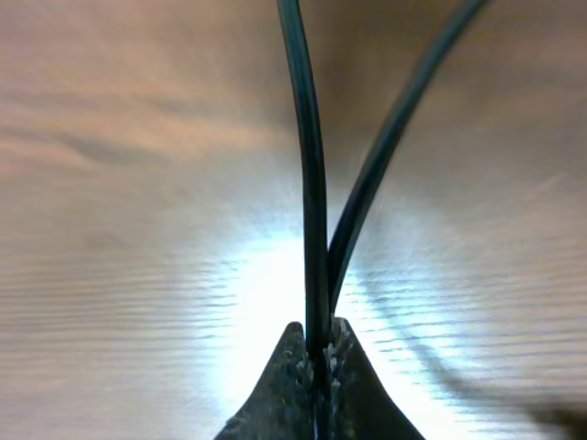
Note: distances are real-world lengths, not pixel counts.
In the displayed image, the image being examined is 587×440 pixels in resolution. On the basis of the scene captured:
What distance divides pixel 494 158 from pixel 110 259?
16.4 centimetres

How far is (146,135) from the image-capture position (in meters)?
0.163

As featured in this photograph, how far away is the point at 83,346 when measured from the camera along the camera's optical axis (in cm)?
19.1

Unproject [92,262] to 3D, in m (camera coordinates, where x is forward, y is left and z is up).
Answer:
(0.180, 0.090, -0.019)

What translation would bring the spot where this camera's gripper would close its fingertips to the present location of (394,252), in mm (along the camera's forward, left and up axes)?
(63, -37, 21)

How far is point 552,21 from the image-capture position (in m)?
0.132

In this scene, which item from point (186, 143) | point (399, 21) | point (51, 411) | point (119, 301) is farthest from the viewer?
point (51, 411)

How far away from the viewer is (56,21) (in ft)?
0.520

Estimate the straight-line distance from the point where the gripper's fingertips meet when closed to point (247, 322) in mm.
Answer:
83

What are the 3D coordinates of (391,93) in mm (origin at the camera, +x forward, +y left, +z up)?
(145, -36, 47)

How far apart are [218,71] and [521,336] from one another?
160mm

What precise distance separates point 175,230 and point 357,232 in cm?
7.7

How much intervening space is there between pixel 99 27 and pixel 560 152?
18.1cm

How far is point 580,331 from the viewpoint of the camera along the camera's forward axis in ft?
0.501

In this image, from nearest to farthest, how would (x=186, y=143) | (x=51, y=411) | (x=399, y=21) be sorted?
(x=399, y=21), (x=186, y=143), (x=51, y=411)

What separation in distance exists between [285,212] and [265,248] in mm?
18

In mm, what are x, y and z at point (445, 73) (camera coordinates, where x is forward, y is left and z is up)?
(141, -55, 53)

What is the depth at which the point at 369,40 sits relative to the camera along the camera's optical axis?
0.467 ft

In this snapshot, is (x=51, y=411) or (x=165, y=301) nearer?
(x=165, y=301)

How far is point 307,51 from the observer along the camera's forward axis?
14.6cm

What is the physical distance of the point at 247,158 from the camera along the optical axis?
0.520 ft

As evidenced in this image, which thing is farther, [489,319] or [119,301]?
[119,301]

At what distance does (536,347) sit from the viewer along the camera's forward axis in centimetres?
15.7

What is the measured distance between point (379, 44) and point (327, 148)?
4.2 centimetres

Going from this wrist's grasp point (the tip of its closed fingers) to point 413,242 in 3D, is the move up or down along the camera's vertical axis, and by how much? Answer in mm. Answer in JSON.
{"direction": "up", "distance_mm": 25}

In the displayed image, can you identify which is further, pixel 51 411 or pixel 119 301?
pixel 51 411

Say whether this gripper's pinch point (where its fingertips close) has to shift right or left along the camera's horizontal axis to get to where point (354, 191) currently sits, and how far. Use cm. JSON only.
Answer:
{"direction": "right", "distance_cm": 2.0}
